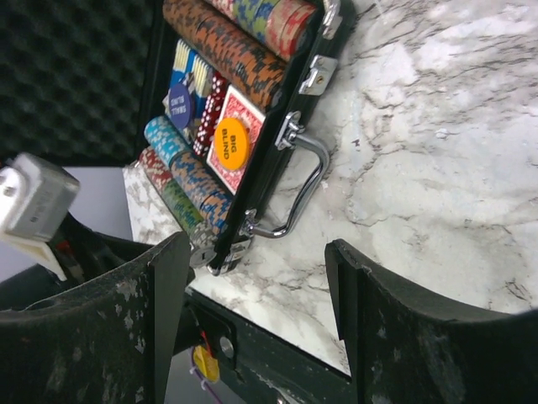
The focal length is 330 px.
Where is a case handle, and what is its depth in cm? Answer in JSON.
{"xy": [290, 138], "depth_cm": 25.6}
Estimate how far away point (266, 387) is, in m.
0.399
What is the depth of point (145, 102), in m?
0.407
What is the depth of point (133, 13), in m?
0.343
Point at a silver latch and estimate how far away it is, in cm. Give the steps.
Location: (322, 66)
Edges: (310, 94), (327, 57)
Span in the image = sqrt((327 - 310)^2 + (94 - 57)^2) = 41 px
Actual span ≈ 2.7 cm
Distance from the camera = focal length * actual span / span in the image = 330 * 2.7 / 41 = 21.7 cm
